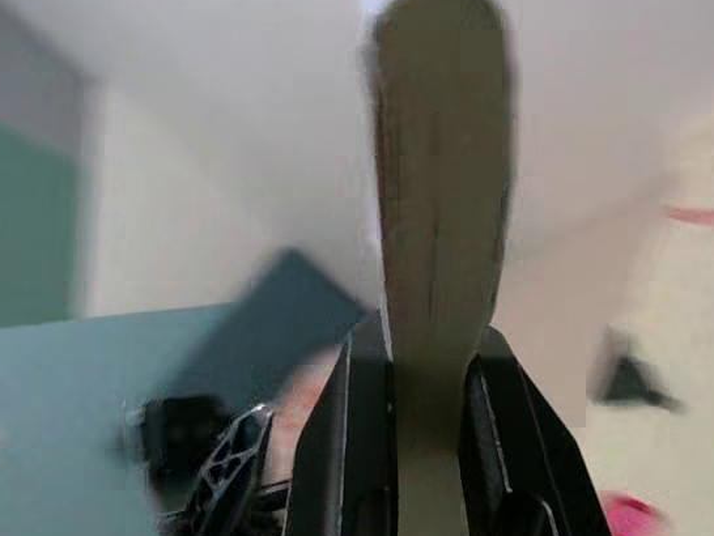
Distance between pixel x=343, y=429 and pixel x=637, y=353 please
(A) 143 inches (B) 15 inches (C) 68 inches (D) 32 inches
(D) 32 inches
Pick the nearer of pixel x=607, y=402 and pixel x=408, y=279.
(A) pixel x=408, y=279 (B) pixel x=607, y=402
(A) pixel x=408, y=279
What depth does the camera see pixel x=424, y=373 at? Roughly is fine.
3 inches
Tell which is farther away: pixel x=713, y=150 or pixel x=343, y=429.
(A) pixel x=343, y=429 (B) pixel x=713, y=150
(B) pixel x=713, y=150
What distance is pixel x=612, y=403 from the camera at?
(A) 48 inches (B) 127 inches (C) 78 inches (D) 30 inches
(D) 30 inches
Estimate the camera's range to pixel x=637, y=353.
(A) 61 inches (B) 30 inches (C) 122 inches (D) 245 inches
(B) 30 inches
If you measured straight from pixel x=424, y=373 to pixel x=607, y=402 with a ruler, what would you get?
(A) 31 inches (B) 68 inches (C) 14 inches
(A) 31 inches
